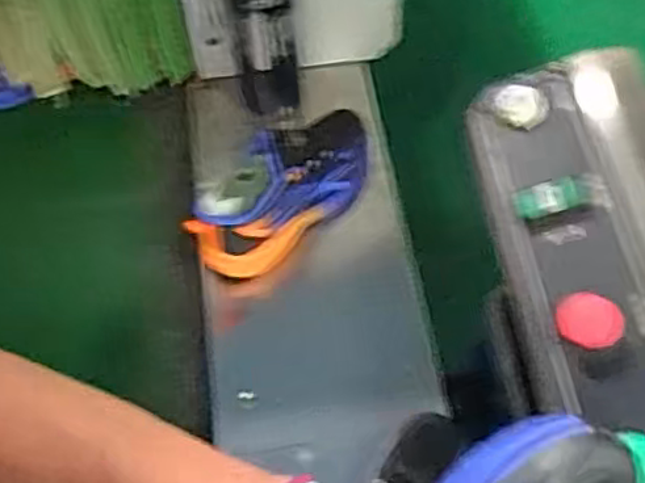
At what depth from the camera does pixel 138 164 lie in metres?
1.083

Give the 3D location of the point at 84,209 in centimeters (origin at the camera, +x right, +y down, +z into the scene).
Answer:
(-30.8, -4.2, 107.6)

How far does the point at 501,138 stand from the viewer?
73.6 cm

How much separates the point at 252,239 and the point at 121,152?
0.936 ft

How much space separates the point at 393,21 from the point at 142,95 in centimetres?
34.8

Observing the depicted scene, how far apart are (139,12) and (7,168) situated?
0.271 metres

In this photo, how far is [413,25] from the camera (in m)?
2.115

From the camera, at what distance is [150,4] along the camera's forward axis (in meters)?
1.011

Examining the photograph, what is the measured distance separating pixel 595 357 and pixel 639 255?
0.283 ft

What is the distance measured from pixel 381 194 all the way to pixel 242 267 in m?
0.251

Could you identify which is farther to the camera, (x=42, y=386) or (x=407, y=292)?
(x=407, y=292)

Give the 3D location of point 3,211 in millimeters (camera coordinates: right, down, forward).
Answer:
(-412, -38, 1074)

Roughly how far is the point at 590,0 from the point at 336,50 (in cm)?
107.6

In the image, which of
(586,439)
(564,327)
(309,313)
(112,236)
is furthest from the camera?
(309,313)

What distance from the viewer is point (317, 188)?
94.2 centimetres

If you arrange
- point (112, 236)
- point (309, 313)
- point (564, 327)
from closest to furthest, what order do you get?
point (564, 327) < point (112, 236) < point (309, 313)

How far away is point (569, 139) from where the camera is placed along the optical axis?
0.700 meters

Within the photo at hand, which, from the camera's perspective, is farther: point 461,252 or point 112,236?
point 461,252

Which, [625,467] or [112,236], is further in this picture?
[112,236]

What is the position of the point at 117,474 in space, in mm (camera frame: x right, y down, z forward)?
(-85, 97, 344)

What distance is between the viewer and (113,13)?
1.021 meters

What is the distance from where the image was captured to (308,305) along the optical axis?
1.194 meters

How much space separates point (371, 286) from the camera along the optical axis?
45.67 inches
